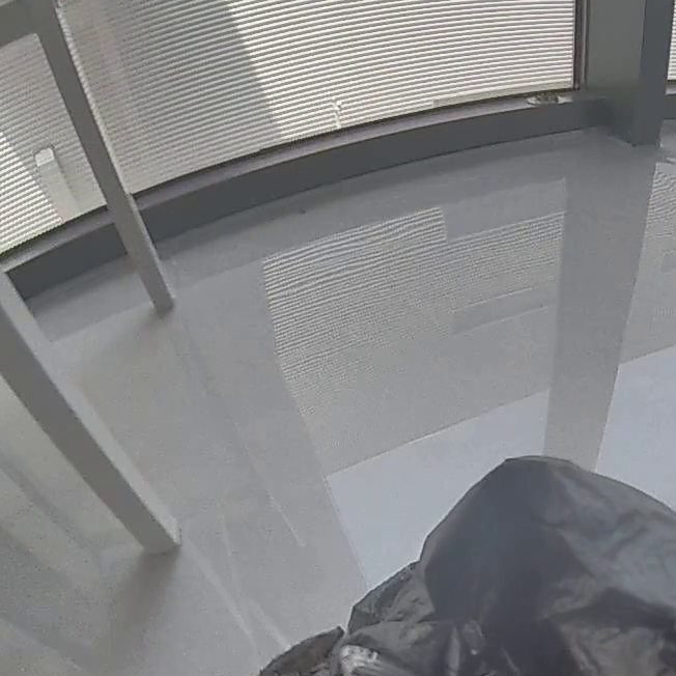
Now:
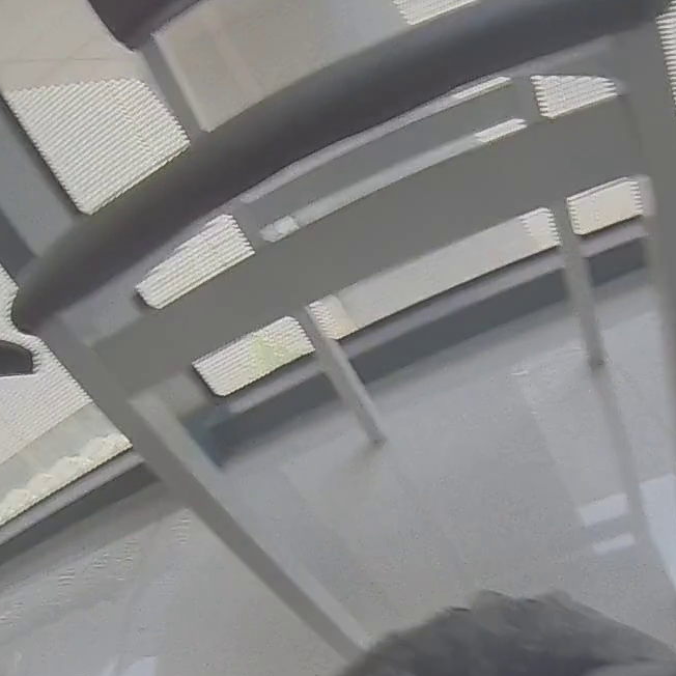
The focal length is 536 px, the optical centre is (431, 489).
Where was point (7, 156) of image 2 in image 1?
out of view
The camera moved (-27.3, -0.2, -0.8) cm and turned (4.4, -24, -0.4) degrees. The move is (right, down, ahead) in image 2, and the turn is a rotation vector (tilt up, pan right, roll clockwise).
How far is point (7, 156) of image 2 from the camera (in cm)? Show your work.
Match in image 1: out of view, so can't triangulate
Depth ≈ 57.0 cm
